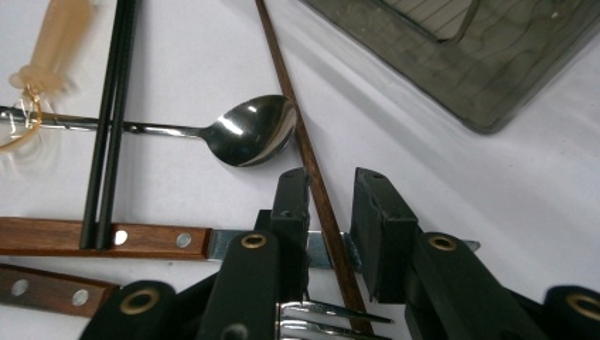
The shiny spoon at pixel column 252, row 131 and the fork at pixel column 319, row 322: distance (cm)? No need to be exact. I'd say 8 centimeters.
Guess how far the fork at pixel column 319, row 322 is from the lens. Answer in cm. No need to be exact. Looks like 10 centimeters.
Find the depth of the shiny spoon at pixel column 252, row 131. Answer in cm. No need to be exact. 14 centimeters.
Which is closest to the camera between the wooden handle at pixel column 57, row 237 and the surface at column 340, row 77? The nearer one is the wooden handle at pixel column 57, row 237.
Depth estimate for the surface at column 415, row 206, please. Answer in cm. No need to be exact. That's 13 centimeters.
